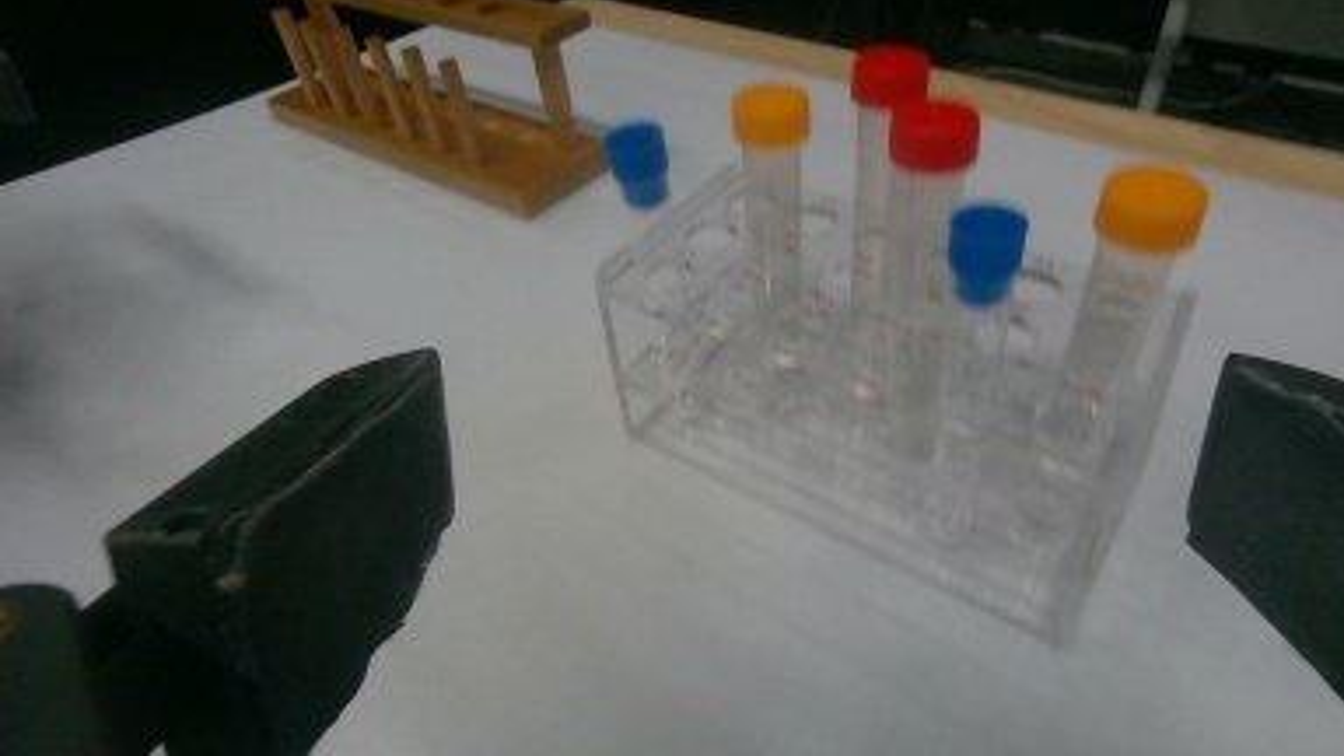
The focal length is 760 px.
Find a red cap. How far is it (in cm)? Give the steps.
Location: (936, 124)
Opposite edges: (890, 134), (978, 134)
Apparent span = 978 - 890 = 88 px
True span ~ 1.9 cm
Depth = focal length * true span / apparent span = 760 * 1.9 / 88 = 16.4 cm
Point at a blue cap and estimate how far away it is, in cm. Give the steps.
Location: (985, 229)
Opposite edges: (988, 204), (988, 306)
Apparent span = 306 - 204 = 102 px
True span ~ 2.2 cm
Depth = focal length * true span / apparent span = 760 * 2.2 / 102 = 16.4 cm
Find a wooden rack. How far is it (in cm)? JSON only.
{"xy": [512, 159], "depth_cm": 40.5}
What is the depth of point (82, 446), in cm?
28.3
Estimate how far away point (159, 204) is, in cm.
41.9
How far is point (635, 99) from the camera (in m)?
0.49
